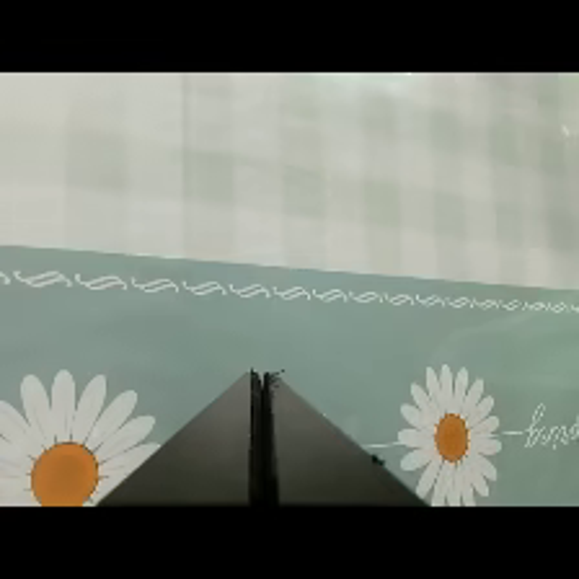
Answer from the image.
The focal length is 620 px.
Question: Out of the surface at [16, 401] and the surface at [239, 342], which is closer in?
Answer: the surface at [16, 401]

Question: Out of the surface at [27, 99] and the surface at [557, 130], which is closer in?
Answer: the surface at [27, 99]

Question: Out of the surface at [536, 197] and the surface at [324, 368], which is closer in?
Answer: the surface at [324, 368]

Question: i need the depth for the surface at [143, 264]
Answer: 400 mm

